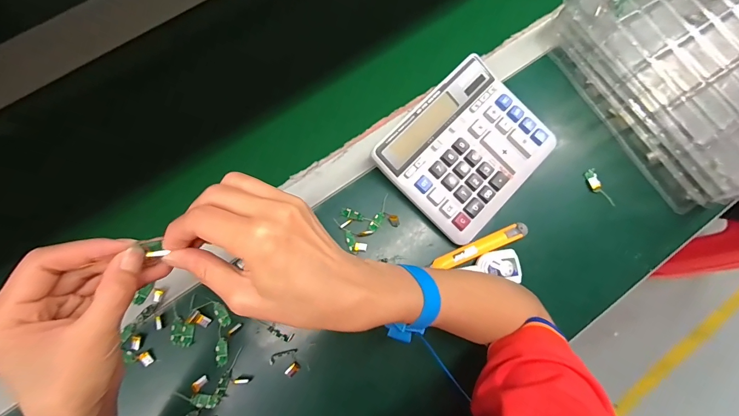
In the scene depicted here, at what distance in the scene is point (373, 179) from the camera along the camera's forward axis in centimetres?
43.3

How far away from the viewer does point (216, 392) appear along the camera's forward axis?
0.367 meters

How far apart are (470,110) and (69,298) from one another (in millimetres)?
415

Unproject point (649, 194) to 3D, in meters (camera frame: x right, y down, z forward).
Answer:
(0.358, -0.017, 0.442)

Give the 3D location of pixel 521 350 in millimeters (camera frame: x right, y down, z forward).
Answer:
(122, 114, 277)

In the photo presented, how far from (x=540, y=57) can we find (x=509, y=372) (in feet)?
1.382

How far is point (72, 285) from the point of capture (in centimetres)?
21.2

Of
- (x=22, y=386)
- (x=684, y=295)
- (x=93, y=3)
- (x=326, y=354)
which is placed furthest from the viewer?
(x=684, y=295)

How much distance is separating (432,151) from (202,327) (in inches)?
13.03

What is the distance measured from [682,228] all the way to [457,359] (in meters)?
0.330

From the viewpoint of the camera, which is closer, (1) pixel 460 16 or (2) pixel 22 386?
(2) pixel 22 386

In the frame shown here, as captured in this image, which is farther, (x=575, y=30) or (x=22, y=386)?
(x=575, y=30)

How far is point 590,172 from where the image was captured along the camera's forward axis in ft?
1.454

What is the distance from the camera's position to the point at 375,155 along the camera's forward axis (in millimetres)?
403

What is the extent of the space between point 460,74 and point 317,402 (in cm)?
41.5

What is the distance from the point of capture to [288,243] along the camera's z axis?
0.194 meters

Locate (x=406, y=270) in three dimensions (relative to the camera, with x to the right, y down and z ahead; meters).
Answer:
(0.029, 0.049, 0.273)

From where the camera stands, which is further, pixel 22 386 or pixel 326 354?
pixel 326 354

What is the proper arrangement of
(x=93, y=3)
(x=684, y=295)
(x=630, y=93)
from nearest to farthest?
(x=630, y=93), (x=93, y=3), (x=684, y=295)

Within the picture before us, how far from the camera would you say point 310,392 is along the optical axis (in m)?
0.378

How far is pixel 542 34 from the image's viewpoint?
483mm

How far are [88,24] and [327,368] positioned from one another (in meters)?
0.586

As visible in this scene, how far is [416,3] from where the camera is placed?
1.065m
